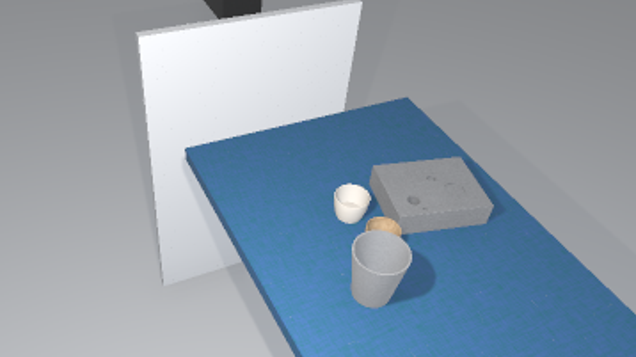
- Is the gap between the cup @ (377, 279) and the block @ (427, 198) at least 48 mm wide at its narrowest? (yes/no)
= Yes
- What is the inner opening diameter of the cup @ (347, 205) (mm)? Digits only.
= 58
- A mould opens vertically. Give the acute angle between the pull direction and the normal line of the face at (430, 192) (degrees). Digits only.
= 0
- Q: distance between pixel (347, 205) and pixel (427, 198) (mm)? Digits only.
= 135
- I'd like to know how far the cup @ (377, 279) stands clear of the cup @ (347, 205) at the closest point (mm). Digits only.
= 101
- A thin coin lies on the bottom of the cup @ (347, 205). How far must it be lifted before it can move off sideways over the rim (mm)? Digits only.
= 36
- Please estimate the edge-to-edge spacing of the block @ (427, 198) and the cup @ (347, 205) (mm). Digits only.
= 31
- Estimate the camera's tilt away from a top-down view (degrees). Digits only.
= 49
